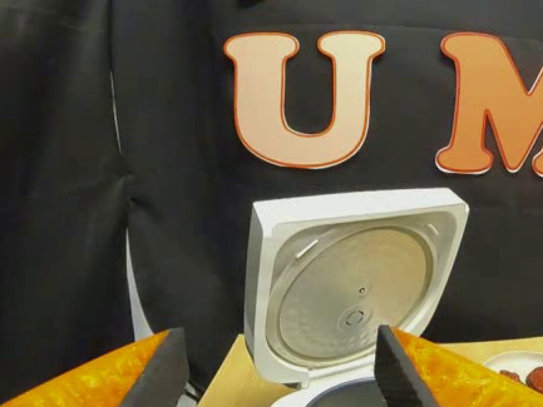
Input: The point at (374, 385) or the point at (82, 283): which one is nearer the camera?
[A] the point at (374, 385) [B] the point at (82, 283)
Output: A
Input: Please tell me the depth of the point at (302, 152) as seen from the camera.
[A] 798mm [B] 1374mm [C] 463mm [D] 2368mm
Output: A
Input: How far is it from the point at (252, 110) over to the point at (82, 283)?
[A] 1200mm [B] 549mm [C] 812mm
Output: B
